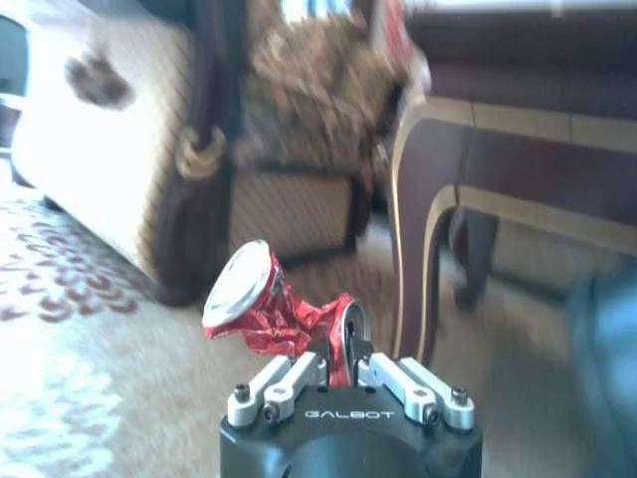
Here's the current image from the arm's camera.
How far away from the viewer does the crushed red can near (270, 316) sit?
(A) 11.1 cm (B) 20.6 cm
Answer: (B) 20.6 cm
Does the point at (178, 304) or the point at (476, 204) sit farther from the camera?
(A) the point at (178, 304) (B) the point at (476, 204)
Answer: (A) the point at (178, 304)
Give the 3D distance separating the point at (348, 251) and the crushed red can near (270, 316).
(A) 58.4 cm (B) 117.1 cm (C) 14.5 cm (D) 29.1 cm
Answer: (B) 117.1 cm
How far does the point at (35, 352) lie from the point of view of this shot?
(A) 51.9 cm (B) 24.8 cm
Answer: (A) 51.9 cm
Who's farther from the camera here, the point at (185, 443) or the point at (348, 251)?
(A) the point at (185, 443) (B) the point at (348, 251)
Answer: (B) the point at (348, 251)
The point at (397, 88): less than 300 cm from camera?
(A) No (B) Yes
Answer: (B) Yes
